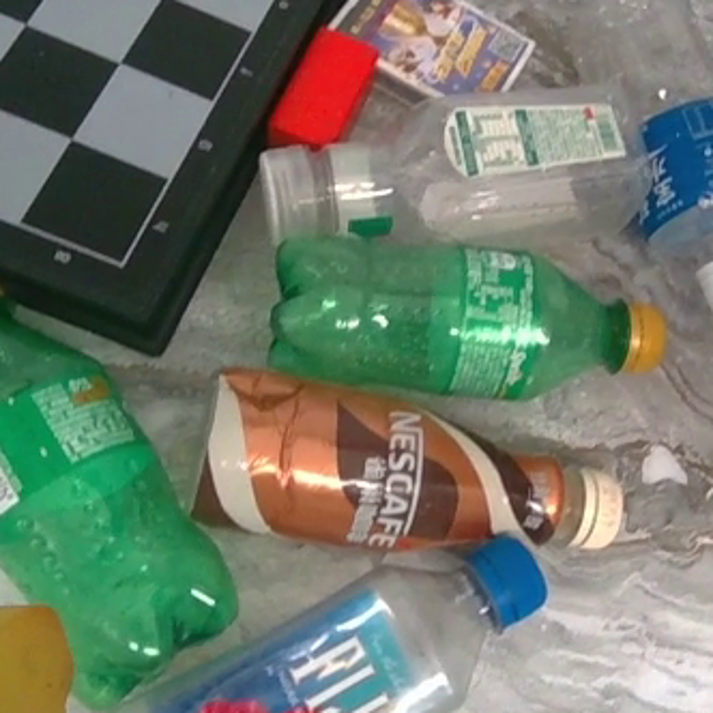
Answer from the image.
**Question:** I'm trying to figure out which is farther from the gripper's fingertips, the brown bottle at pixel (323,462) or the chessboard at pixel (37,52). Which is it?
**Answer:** the chessboard

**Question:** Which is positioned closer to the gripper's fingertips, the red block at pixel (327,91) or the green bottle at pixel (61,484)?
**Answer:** the green bottle

